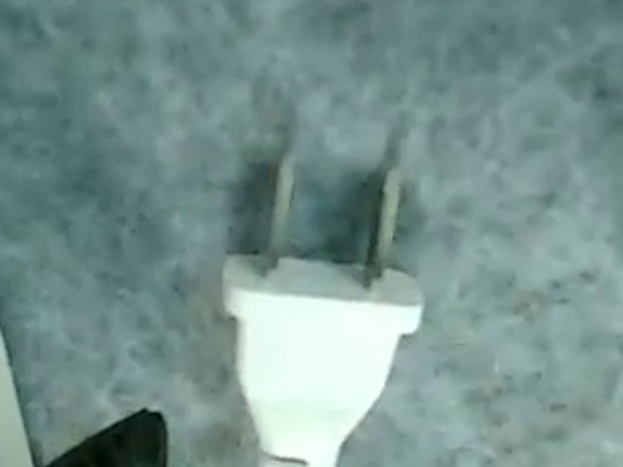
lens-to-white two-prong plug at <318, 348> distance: 0.108 metres
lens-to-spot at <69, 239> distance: 0.113 metres
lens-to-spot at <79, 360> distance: 0.122 metres
